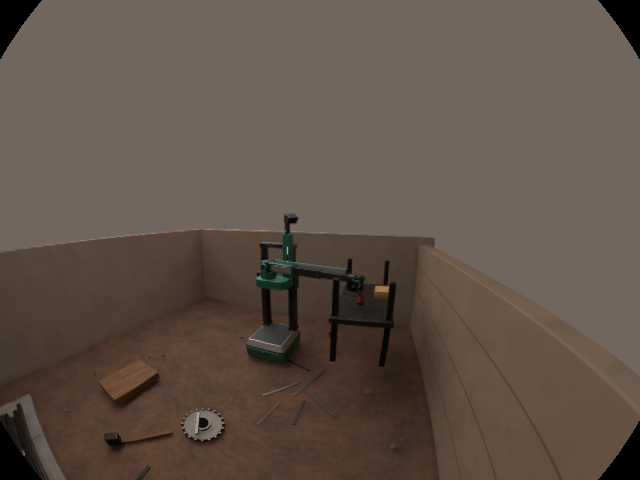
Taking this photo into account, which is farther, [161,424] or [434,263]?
[434,263]

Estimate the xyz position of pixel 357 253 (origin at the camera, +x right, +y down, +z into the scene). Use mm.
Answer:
(534, 192, 3116)

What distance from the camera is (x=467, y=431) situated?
67.0 centimetres

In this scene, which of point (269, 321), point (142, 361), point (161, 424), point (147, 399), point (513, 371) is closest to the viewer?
point (513, 371)

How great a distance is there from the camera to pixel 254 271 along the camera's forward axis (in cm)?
356.5

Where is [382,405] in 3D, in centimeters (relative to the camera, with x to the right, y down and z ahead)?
(54.4, 144.1, 149.8)

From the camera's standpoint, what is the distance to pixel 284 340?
7.311 ft

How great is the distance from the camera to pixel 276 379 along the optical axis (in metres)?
1.869

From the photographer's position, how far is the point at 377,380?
185.6 centimetres

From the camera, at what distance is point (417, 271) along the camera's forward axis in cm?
289.3

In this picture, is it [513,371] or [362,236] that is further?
[362,236]

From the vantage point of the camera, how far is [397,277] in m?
3.002

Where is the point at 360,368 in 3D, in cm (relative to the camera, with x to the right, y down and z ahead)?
(43.5, 138.1, 207.8)

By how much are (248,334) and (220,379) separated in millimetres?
988

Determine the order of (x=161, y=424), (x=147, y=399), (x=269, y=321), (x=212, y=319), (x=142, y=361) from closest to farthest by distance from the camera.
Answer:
1. (x=161, y=424)
2. (x=147, y=399)
3. (x=142, y=361)
4. (x=269, y=321)
5. (x=212, y=319)

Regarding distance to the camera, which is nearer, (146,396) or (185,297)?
(146,396)

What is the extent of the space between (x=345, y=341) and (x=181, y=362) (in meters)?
2.038

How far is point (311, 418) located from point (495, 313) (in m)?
1.538

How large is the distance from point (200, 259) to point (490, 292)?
4348 mm

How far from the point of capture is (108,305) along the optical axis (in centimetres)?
189.5

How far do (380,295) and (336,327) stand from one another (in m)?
0.589

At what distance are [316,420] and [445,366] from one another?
43.04 inches

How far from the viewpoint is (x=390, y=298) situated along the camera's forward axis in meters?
1.521
